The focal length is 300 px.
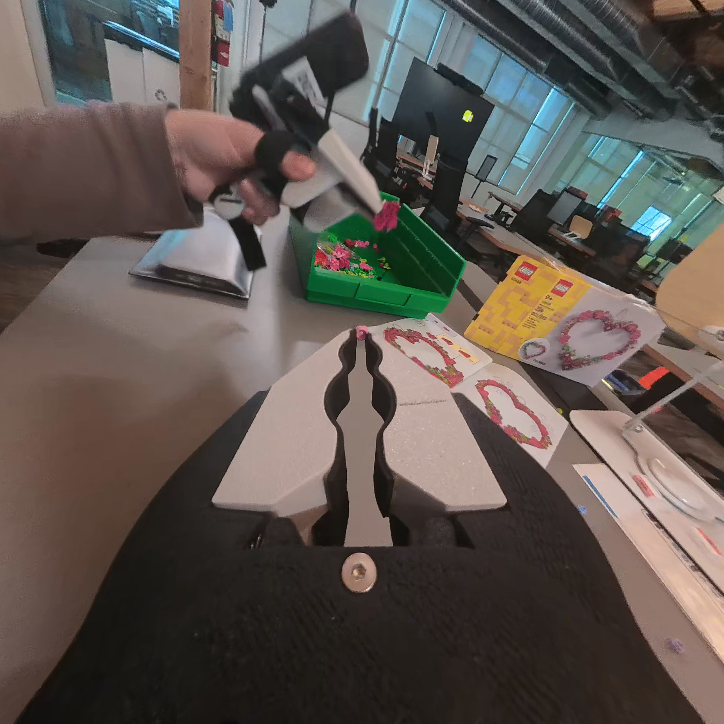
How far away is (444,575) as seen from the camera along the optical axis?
0.050m

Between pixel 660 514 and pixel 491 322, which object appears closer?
pixel 660 514

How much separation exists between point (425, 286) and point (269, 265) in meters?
0.236

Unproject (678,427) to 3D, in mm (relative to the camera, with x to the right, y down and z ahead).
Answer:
(2610, 540, 2507)

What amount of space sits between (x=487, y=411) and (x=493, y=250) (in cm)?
467.8

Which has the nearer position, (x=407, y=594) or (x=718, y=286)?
(x=407, y=594)

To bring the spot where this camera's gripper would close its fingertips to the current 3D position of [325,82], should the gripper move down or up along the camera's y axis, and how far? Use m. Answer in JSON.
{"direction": "up", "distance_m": 0.235}

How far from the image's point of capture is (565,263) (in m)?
4.122

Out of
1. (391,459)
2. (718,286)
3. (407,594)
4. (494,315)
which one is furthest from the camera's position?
(494,315)

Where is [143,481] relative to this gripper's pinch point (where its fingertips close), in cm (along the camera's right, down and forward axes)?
(-12.9, 8.5, 2.7)

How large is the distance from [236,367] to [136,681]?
247 millimetres

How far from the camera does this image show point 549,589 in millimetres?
50

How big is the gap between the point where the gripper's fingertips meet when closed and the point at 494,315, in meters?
0.354

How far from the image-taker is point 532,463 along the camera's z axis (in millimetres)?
73

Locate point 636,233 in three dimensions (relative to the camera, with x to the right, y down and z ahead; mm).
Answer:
(3054, -1427, 3377)

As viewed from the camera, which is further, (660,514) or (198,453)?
(660,514)

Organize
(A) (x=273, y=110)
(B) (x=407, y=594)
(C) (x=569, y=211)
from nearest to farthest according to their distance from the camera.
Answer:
(B) (x=407, y=594), (A) (x=273, y=110), (C) (x=569, y=211)

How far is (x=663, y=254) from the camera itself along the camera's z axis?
458.7 centimetres

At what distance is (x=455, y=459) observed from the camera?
0.074 meters

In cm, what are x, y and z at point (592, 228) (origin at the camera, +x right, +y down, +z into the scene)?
(314.9, -182.0, 414.8)

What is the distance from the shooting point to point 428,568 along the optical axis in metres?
0.051

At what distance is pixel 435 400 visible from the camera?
9.3cm

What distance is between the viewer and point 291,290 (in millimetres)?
399

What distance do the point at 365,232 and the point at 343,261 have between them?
0.167 meters

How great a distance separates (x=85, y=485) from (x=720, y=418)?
192.8 centimetres

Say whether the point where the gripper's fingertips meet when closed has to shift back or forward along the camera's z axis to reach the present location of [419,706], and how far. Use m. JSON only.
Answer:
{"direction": "back", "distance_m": 0.116}

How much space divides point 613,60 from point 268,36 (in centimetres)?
533.6
